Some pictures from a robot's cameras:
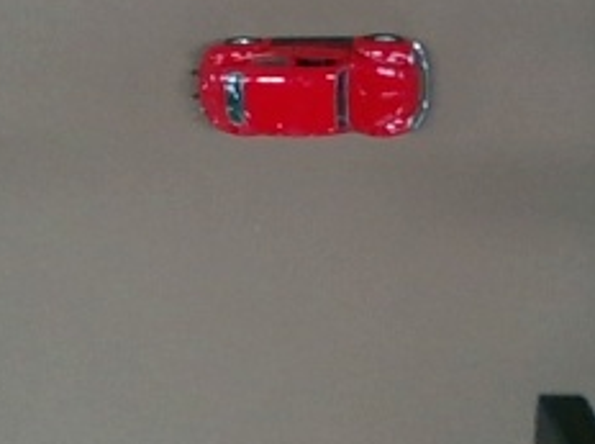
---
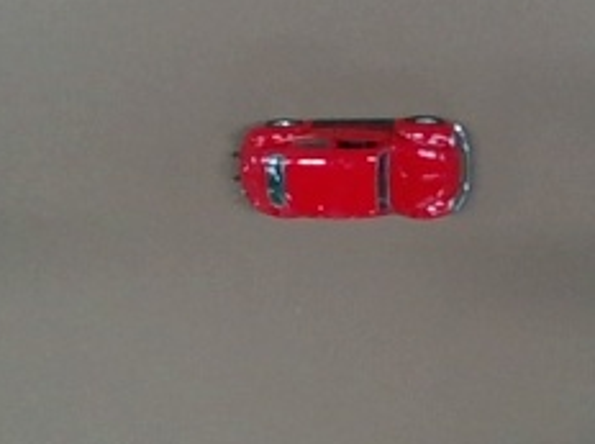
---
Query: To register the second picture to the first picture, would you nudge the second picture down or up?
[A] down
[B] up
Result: B
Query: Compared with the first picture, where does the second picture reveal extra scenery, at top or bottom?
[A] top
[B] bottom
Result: A
